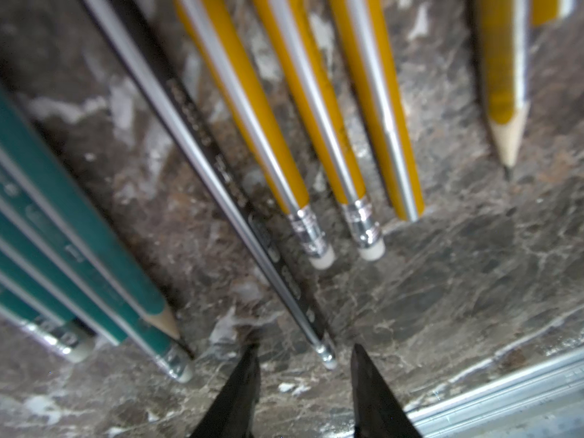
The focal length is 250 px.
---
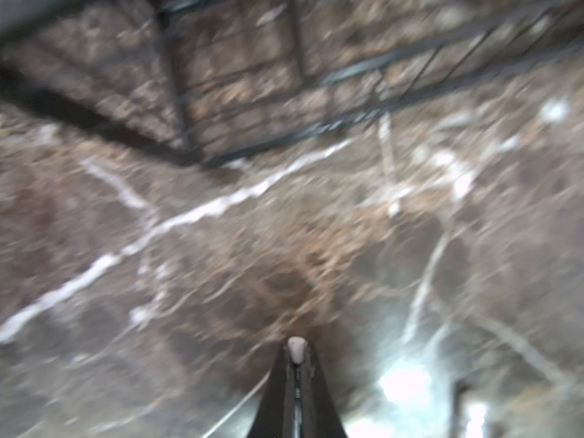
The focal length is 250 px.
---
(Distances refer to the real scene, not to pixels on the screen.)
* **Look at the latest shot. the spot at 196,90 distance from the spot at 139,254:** 6.7 cm
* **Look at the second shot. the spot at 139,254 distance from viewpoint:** 10.3 cm
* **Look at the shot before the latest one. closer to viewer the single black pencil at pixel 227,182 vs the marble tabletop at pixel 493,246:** The single black pencil
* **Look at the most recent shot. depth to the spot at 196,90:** 10.0 cm
